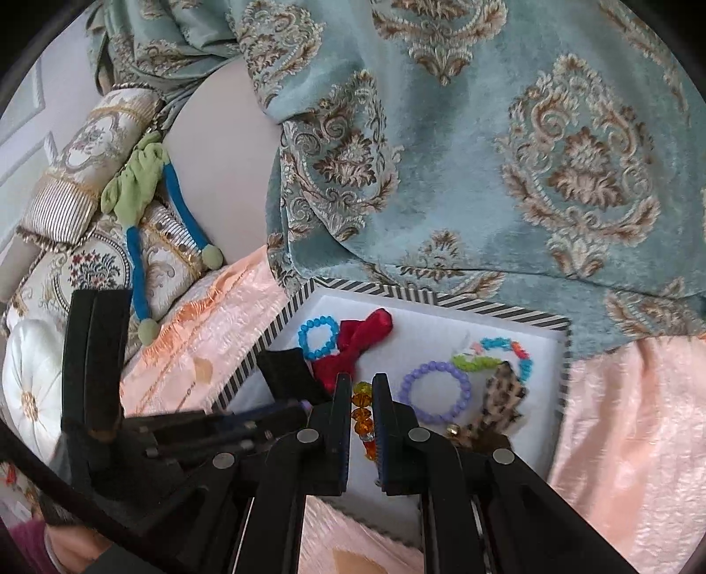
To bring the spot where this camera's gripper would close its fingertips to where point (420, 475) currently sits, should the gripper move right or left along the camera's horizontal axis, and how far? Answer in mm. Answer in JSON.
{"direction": "right", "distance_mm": 17}

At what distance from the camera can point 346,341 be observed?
0.294m

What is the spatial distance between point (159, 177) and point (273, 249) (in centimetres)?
55.1

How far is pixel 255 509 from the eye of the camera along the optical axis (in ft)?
0.158

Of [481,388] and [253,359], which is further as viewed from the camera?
[253,359]

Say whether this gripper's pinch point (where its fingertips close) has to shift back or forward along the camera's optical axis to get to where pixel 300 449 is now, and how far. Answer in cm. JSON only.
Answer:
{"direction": "back", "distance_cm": 5.9}

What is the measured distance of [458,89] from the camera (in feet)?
0.697

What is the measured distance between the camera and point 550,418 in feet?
0.567

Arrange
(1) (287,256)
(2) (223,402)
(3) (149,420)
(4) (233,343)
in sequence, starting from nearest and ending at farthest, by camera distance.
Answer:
(3) (149,420)
(2) (223,402)
(4) (233,343)
(1) (287,256)

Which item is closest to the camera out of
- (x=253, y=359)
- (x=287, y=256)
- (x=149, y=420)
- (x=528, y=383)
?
(x=149, y=420)

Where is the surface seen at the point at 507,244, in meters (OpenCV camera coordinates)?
(0.169, -0.077, 0.262)

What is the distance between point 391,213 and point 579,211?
23.9cm

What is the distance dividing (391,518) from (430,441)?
159mm

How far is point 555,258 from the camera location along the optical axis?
9.28 inches

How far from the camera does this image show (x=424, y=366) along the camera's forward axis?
0.260m

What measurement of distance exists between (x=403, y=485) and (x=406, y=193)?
31.8 cm

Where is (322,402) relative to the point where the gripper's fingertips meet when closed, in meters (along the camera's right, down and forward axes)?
(-0.033, 0.048, 0.122)

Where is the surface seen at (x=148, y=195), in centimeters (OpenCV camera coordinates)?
(-60.2, -34.6, 56.8)

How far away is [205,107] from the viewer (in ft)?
1.345

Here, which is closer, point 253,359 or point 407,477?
point 407,477

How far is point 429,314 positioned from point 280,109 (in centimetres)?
33.5

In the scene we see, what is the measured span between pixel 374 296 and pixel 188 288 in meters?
0.596

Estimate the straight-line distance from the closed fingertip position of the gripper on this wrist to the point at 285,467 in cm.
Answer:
6.9

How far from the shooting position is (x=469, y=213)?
278mm

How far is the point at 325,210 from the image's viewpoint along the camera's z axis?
0.356 meters

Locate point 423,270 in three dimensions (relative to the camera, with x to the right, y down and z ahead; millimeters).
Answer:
(84, -54, 328)

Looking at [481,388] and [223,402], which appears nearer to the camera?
[481,388]
